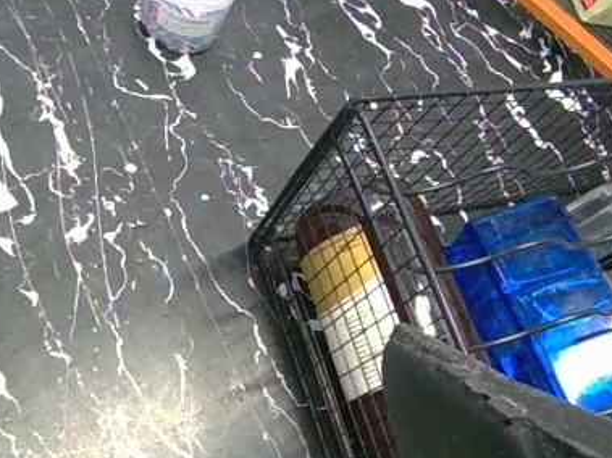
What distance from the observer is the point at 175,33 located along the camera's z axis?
1.494ft

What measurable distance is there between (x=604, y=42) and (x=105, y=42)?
405 millimetres

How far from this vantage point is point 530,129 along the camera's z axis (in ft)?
1.861

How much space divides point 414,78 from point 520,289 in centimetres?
20.2

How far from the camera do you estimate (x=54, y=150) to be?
0.403 meters

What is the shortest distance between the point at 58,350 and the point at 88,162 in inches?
4.70

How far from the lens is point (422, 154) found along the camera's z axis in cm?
51.3

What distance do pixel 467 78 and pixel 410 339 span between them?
0.463 meters

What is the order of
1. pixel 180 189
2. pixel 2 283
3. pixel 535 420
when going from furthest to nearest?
pixel 180 189
pixel 2 283
pixel 535 420

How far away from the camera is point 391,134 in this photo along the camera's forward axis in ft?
1.677

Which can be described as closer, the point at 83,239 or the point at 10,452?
the point at 10,452

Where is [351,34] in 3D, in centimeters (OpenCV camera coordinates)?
(3.1, -14.6, 54.2)

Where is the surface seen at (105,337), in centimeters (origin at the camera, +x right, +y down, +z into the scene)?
(-10.9, 5.9, 36.6)

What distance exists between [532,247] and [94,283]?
0.246m

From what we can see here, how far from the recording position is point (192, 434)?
363 mm

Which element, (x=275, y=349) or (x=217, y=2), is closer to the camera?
(x=275, y=349)

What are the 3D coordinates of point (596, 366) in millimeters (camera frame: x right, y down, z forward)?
(151, 73, 397)

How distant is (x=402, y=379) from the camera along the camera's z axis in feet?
0.456

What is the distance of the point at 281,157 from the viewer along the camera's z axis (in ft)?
1.528

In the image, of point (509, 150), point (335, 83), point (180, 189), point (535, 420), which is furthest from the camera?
point (509, 150)

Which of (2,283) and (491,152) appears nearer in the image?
(2,283)

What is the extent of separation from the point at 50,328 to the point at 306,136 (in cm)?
21.7

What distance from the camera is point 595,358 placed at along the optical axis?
15.71 inches
